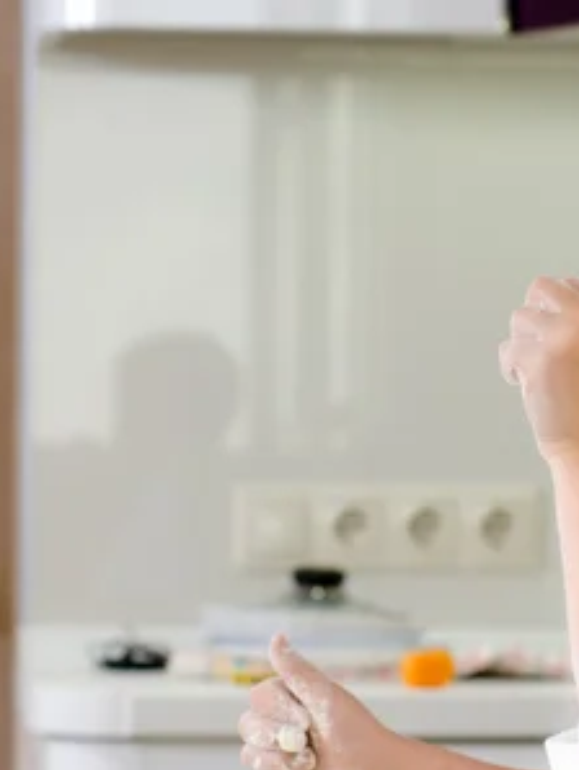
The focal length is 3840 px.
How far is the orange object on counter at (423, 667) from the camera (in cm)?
299.6
